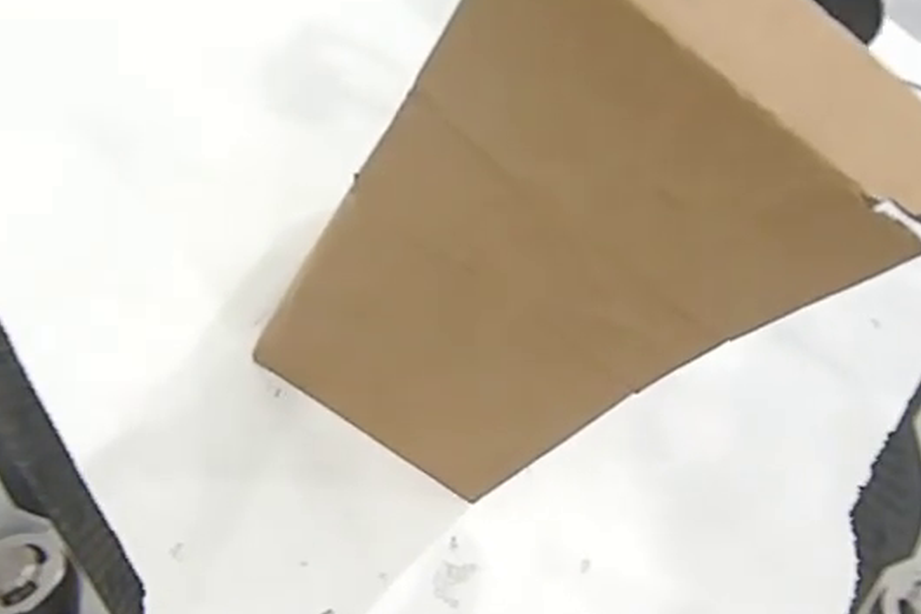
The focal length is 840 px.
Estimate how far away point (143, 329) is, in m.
0.228
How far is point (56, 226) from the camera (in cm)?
22.9
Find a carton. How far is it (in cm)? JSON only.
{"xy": [595, 209], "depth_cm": 14.9}
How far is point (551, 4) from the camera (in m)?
0.123
